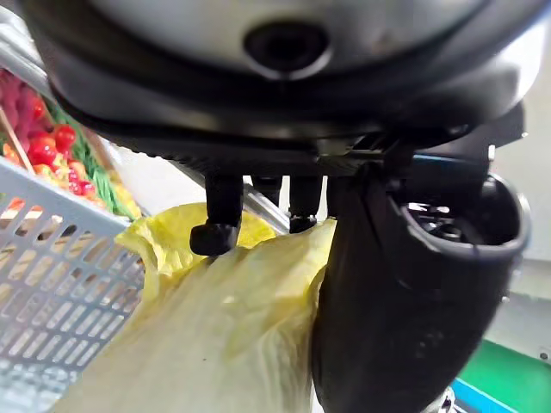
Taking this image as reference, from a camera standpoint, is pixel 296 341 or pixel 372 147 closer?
pixel 372 147

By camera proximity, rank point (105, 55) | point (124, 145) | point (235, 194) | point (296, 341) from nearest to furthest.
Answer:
point (105, 55) < point (124, 145) < point (296, 341) < point (235, 194)

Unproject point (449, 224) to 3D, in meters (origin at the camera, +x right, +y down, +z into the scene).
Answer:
(0.034, 0.001, 0.054)

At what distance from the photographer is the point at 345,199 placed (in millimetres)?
70

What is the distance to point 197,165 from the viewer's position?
0.079m

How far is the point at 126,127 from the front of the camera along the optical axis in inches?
2.20

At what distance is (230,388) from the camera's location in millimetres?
81

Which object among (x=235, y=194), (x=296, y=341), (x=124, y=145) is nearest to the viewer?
(x=124, y=145)

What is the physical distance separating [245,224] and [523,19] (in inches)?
5.18

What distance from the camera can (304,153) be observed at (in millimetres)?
60

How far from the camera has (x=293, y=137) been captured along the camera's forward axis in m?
0.054

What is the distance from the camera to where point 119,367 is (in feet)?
0.299

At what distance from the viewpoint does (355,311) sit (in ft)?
0.212

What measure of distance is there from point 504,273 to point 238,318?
0.254 ft

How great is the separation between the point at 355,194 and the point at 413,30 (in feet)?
0.110

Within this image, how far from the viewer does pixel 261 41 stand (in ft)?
0.131

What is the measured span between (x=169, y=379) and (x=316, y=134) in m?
0.089

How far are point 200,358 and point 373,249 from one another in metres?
0.069

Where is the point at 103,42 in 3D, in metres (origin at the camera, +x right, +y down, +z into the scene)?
(-0.029, -0.028, 0.040)

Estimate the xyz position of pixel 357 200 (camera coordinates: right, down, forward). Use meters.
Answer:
(0.017, -0.005, 0.063)

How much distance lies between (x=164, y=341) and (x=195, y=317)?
0.044 feet

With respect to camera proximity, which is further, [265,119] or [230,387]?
[230,387]

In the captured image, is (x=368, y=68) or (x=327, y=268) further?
(x=327, y=268)
